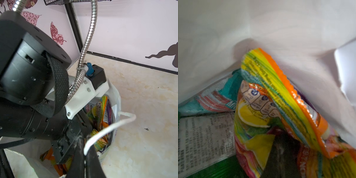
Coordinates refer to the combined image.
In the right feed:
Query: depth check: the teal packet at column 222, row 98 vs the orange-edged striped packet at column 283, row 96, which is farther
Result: teal packet
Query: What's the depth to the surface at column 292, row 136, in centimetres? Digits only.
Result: 7.8
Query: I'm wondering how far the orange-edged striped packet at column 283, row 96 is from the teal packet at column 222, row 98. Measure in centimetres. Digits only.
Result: 10.6
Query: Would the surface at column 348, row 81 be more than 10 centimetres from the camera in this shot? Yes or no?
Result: No.
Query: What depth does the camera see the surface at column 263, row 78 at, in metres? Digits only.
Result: 0.063
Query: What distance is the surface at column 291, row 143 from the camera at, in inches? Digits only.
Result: 3.2
